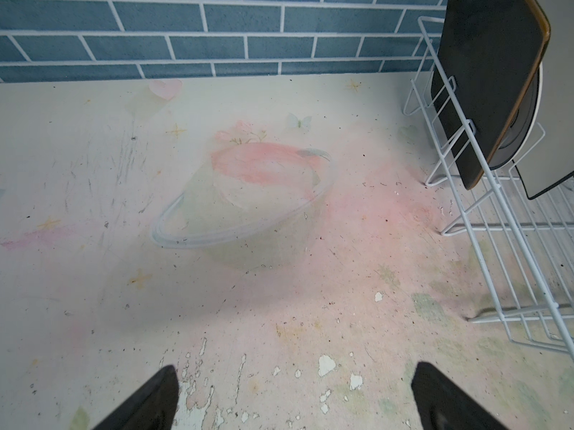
The floral mat @ (258, 261) sits 12.0 inches from the camera.
The distance separating the point at (164, 63) and the floral mat @ (258, 261) is roughly 15.0 inches.
From where the picture was taken, the point at (262, 320) is about 10.7 inches away.
Of the two, the point at (188, 300) and the point at (175, 70), the farther is the point at (175, 70).
